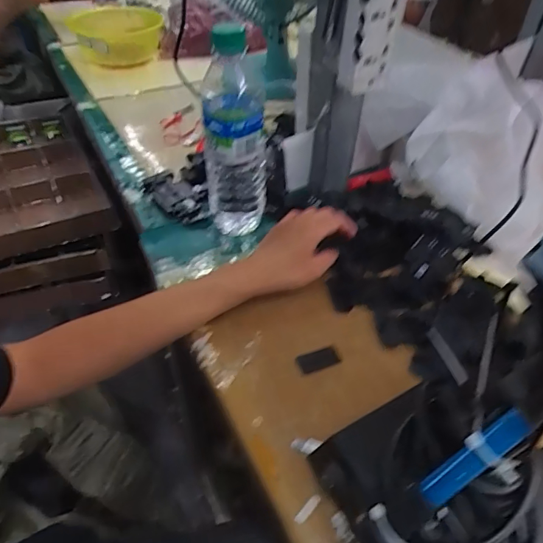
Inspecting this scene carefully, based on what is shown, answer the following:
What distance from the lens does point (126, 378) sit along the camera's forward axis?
1.198 m

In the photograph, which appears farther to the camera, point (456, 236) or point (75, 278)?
point (75, 278)

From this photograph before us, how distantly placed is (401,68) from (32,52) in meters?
1.504

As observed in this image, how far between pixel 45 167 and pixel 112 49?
0.282 m

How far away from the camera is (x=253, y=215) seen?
0.526 m

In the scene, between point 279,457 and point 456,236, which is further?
point 456,236

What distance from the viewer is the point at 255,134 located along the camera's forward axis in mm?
448

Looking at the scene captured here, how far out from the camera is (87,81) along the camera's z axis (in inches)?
35.44

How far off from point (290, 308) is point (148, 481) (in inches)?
22.26

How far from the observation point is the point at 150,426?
1.180 m

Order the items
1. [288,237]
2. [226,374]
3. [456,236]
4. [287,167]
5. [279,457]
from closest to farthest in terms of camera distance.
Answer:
[279,457], [226,374], [288,237], [456,236], [287,167]

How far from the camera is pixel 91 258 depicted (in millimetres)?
797

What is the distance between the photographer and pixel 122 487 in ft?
2.591

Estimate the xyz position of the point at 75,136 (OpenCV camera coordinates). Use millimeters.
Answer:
(-446, -307, 989)

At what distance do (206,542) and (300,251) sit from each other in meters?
0.316

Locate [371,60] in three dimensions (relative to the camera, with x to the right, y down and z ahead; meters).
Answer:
(0.103, -0.218, 0.450)

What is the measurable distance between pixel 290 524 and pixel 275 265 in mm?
221

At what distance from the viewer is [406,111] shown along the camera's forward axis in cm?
55.4

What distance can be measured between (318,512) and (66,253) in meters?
0.645

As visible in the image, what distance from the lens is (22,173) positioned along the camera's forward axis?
0.923 meters

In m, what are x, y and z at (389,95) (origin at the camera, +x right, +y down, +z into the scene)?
(0.141, -0.210, 0.516)

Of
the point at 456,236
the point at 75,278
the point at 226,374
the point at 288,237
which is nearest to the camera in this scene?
the point at 226,374

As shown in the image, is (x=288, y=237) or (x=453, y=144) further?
(x=453, y=144)
